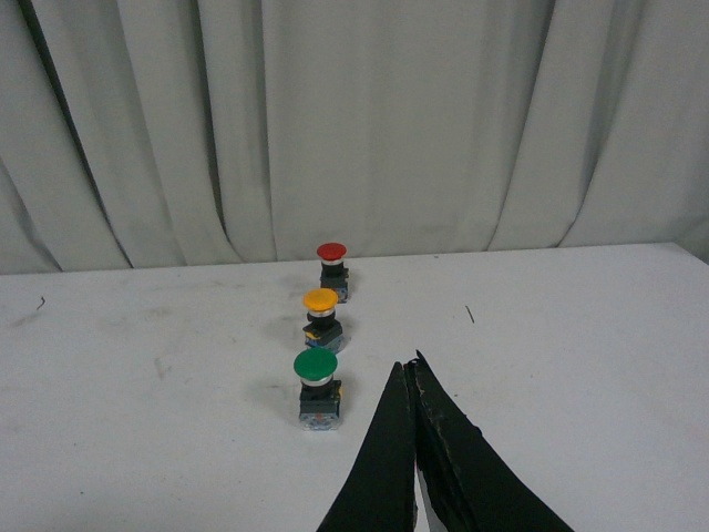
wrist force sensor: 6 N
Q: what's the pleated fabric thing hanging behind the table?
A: it's a curtain.
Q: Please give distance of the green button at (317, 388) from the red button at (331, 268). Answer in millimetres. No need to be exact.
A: ~212 mm.
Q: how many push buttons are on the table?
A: there are three push buttons.
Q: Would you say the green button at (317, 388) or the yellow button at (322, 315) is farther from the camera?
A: The yellow button.
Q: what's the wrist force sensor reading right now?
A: 6 N
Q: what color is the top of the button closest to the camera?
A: it's green
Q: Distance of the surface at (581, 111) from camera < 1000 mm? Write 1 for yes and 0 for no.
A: 1
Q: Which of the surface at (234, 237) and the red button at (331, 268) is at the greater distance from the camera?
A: The surface at (234, 237).
